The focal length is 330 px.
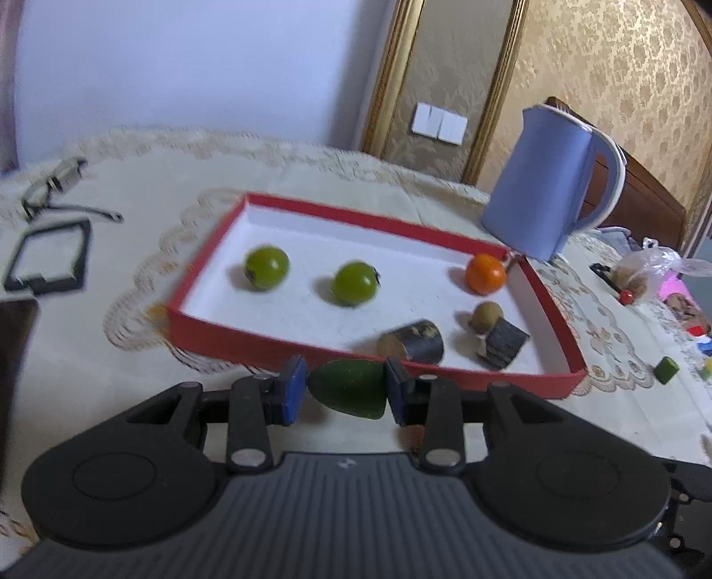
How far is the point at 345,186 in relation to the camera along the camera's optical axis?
0.494m

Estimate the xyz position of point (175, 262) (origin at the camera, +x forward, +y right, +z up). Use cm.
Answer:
(26.0, -14.7, 1.7)

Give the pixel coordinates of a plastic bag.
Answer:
(653, 272)

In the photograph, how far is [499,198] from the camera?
475 mm

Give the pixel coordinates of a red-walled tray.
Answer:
(289, 352)

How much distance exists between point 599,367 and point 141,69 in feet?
3.871

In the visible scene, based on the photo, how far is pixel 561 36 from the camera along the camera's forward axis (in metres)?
0.747

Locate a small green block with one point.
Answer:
(666,369)

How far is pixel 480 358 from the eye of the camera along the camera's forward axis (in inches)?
9.83

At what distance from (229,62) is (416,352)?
36.44 inches

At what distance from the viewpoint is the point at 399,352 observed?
199 millimetres

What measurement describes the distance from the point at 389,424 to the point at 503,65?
104.4 cm

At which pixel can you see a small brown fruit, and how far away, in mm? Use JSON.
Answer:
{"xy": [487, 314], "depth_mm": 266}

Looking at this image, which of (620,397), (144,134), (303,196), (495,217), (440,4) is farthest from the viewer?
(440,4)

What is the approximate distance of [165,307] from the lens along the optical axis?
0.711 feet

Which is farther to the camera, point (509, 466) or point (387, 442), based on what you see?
point (387, 442)

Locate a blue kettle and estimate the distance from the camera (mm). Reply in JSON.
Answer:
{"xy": [552, 182], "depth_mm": 401}

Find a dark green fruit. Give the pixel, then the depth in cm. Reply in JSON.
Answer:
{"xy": [349, 394], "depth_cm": 13.4}

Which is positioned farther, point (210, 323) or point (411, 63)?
point (411, 63)

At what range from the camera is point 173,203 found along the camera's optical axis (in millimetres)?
343

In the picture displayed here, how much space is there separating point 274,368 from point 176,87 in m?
0.927

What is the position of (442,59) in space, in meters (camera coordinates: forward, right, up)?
(0.756, 0.271, 0.627)

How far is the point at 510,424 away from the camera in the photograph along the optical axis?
0.066m
